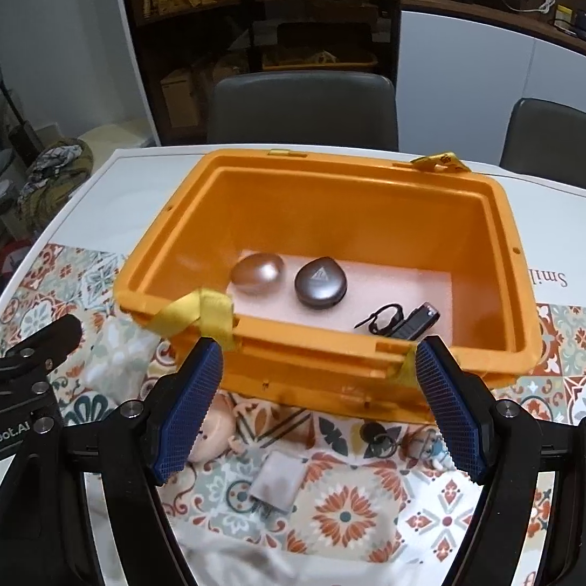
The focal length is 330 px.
Operator: The silver egg-shaped case at (x=259, y=272) from the orange box at (x=508, y=231), distance, in cm?
Robot: 24.7
Operator: Which is further off, the orange box or the dark grey case at (x=321, y=283)?
Robot: dark grey case
Operator: Where along the depth axis is the white charger, counting from the camera, in cm?
Robot: 22.6
Operator: Teleop here, how wide is the dark grey case at (x=321, y=283) so I can set the jaws, in cm?
Robot: 5.5
Operator: How far does the camera sit from the silver egg-shaped case at (x=259, y=272), in cm?
Robot: 35.1
Operator: What's the straight distance from the dark grey case at (x=321, y=283) over to the white charger at (x=275, y=481), in cm?
Robot: 19.8
